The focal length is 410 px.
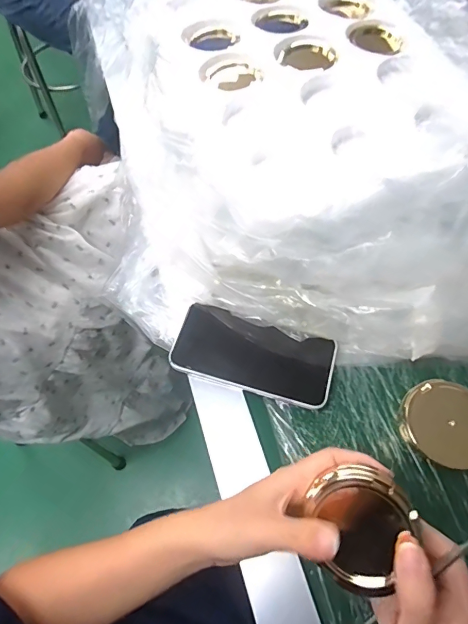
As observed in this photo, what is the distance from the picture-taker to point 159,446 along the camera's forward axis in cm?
112.7

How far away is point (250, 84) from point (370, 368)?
0.364 m

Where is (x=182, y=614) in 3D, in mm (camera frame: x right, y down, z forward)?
(-42, 244, 327)

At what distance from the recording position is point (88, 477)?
3.513ft

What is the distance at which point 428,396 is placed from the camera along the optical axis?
1.189 ft

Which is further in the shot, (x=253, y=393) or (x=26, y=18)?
(x=26, y=18)

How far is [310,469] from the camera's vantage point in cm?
29.4

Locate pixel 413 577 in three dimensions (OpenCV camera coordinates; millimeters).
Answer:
(104, 155, 237)

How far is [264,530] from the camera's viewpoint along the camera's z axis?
26.3cm

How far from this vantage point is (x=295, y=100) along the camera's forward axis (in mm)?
483

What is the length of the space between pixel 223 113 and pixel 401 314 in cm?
30.7

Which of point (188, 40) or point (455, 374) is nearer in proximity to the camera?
point (455, 374)

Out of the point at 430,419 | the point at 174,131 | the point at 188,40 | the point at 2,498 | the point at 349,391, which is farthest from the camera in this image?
the point at 2,498

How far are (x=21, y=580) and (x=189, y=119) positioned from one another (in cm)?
47.5

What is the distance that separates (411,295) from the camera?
344 millimetres

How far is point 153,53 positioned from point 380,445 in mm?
538

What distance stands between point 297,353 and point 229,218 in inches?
7.99

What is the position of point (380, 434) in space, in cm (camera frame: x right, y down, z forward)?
(13.9, 11.7, 38.5)

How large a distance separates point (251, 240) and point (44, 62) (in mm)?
1773

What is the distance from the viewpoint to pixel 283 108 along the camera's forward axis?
480 mm

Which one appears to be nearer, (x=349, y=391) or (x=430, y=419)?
(x=430, y=419)

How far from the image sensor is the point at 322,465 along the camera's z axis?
0.296 metres

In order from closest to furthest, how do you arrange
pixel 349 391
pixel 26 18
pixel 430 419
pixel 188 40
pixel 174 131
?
1. pixel 430 419
2. pixel 349 391
3. pixel 174 131
4. pixel 188 40
5. pixel 26 18
